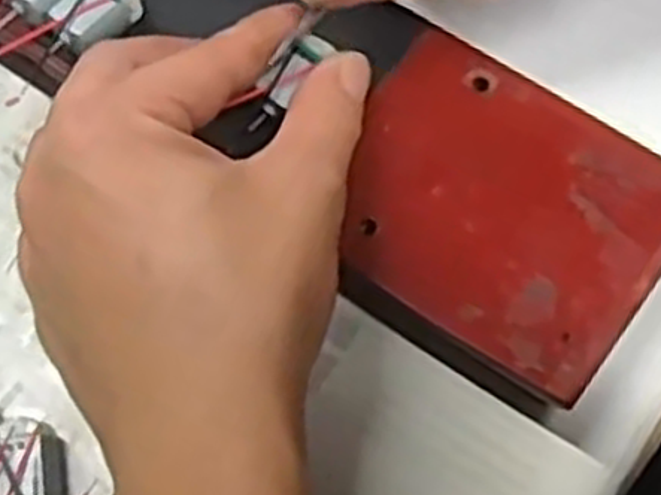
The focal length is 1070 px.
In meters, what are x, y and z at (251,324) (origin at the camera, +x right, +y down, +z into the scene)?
(-0.018, 0.018, 0.243)

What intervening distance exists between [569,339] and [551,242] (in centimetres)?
3.0

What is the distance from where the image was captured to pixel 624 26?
374 millimetres

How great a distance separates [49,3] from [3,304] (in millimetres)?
95

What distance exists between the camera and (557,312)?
0.992 feet

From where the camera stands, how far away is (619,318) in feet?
0.997

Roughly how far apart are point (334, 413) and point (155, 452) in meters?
0.086

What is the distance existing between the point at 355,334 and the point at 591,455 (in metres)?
0.077

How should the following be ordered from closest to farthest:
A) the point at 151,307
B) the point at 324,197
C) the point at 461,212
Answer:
the point at 151,307 < the point at 324,197 < the point at 461,212

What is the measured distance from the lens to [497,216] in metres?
0.316

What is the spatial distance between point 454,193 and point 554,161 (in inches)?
1.25

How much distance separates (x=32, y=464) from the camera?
290 mm

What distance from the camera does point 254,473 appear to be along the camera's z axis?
231mm

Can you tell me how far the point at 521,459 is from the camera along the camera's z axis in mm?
313

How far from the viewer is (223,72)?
289 mm

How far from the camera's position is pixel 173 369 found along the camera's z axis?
24.0 cm

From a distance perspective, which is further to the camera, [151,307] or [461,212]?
[461,212]

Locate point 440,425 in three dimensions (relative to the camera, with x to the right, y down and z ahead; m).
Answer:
(0.032, 0.053, 0.317)

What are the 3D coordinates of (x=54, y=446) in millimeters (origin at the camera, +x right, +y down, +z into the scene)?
(-79, 57, 301)

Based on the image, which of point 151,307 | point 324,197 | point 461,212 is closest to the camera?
point 151,307

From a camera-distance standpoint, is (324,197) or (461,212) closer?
(324,197)

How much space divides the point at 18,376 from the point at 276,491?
0.412 feet
